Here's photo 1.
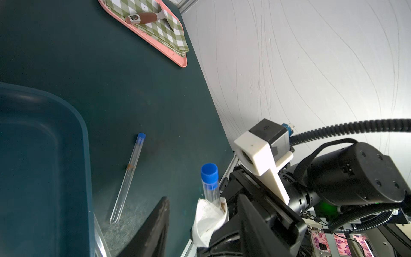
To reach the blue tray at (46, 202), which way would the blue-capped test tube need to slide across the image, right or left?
left
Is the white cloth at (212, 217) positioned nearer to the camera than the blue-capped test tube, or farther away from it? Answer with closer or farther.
closer
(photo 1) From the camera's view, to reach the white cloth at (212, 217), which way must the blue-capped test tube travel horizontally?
right
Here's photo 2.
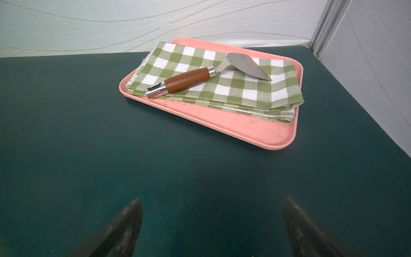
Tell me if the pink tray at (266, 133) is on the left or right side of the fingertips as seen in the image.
right
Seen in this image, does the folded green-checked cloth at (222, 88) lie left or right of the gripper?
right
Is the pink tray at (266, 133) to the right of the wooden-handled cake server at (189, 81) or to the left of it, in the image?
right
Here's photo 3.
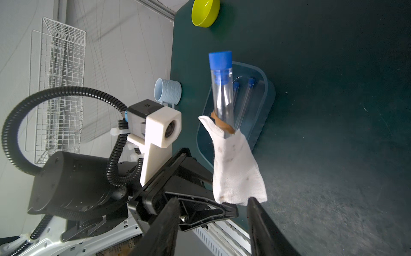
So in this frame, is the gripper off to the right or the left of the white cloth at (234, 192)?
left
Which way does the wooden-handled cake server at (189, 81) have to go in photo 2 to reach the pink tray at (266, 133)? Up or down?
down
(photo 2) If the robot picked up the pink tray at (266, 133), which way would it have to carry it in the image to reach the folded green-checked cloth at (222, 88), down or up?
up
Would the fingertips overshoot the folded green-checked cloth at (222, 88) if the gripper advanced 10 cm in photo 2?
no
